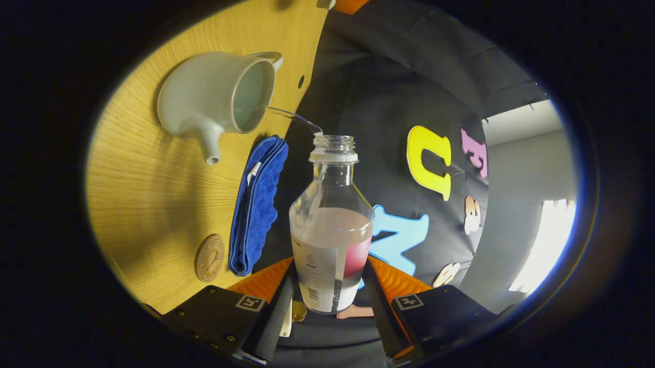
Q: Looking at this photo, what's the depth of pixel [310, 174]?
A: 55.3 centimeters.
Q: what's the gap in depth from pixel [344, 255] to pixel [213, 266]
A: 7.9 centimeters.
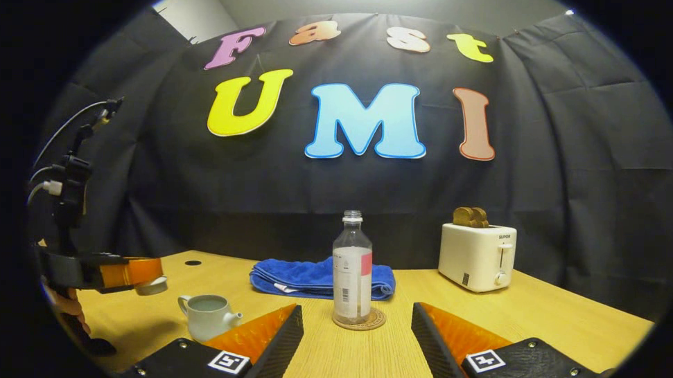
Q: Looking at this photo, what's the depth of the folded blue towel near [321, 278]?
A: 45.5 centimeters.
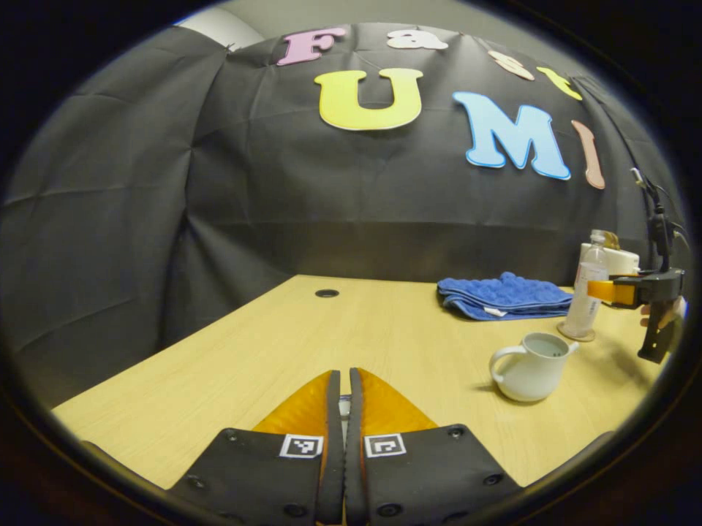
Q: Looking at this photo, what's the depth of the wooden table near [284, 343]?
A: 32.7 centimeters.
